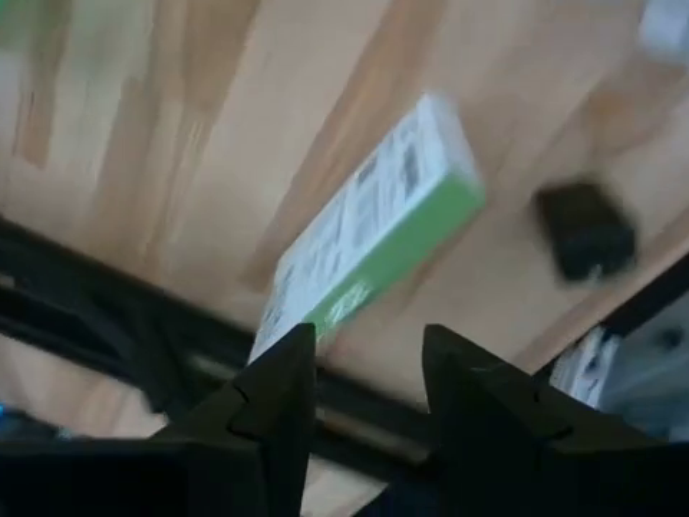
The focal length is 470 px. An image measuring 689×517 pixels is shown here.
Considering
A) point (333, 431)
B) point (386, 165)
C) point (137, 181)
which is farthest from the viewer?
point (333, 431)

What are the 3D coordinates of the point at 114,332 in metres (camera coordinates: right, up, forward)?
(-0.130, -0.042, 0.256)

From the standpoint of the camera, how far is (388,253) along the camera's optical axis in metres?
0.14

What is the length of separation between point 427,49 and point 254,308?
0.17m

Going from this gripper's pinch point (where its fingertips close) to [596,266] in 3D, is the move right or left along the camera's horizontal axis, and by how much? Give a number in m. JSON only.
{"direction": "right", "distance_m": 0.096}

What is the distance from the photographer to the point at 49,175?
0.23 m

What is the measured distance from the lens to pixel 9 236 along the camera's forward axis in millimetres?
247

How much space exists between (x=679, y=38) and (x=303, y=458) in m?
0.17

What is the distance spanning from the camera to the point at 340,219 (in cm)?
19.2

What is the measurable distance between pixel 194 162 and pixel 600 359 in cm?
24.3

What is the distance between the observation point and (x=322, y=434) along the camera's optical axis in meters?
0.31

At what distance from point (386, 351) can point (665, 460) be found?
9.96 inches

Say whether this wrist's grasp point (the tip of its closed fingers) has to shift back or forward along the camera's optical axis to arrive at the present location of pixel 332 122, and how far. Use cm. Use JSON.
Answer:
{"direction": "forward", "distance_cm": 10.0}

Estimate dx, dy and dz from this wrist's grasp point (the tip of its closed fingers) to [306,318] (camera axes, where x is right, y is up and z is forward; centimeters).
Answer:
(-1.9, 0.0, 5.0)

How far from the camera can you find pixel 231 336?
27.7 centimetres

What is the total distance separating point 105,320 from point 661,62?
0.958 ft

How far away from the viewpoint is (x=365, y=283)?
0.489ft

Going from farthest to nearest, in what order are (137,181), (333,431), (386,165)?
1. (333,431)
2. (137,181)
3. (386,165)

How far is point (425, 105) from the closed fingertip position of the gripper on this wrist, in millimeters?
115

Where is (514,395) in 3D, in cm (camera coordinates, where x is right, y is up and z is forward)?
(2.6, -2.1, 7.1)

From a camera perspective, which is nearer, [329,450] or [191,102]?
[191,102]

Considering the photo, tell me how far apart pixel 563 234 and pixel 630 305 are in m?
0.10

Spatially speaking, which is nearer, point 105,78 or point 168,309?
point 105,78

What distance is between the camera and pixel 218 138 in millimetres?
217

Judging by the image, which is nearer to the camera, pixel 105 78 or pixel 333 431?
pixel 105 78

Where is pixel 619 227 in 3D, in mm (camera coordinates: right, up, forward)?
(106, 12, 183)

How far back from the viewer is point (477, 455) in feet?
0.25
